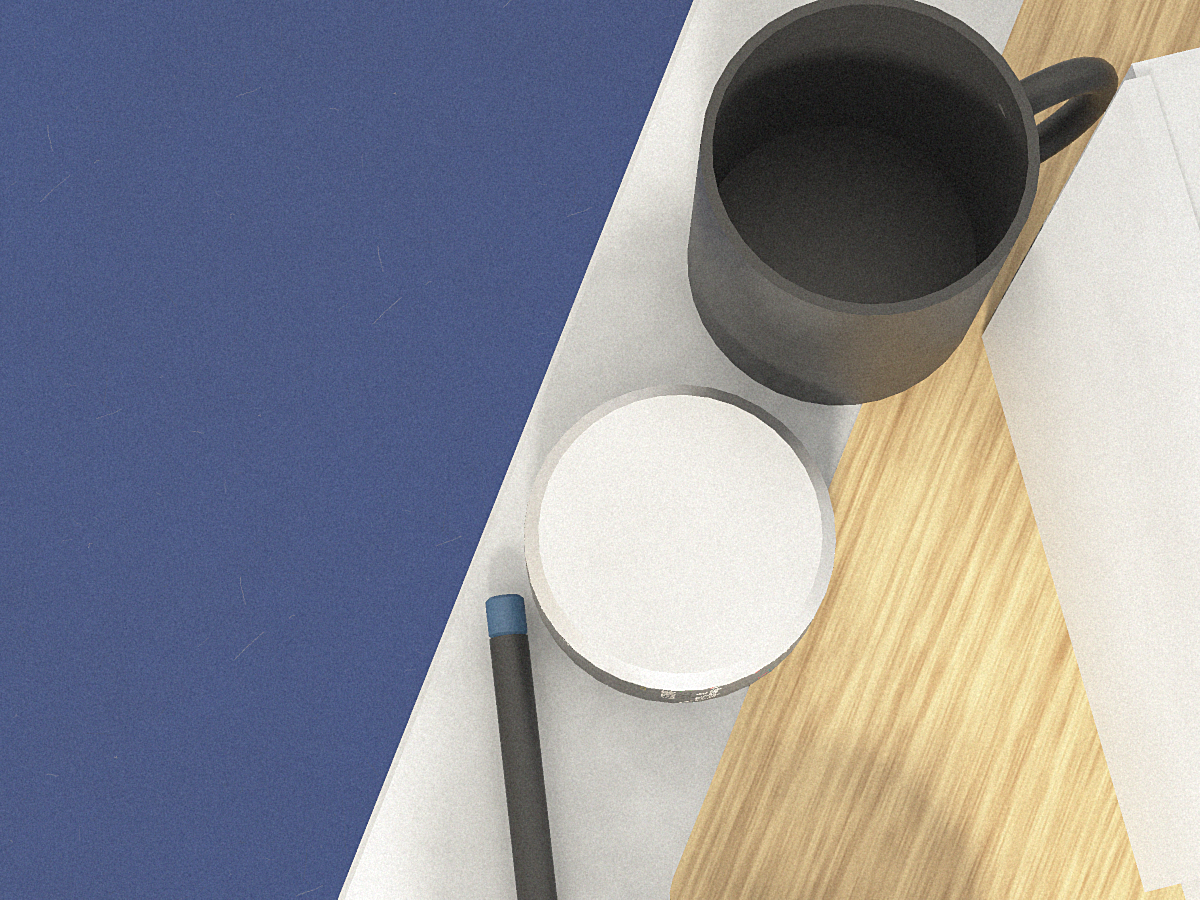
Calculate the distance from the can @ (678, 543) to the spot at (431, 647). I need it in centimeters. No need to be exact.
98
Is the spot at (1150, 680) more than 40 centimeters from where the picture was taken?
yes
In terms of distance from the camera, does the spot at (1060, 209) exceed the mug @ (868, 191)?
no
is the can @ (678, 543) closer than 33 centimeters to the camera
no
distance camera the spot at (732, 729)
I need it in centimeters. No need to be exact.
71
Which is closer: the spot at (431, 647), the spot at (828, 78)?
spot at (828, 78)
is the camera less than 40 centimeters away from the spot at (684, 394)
no
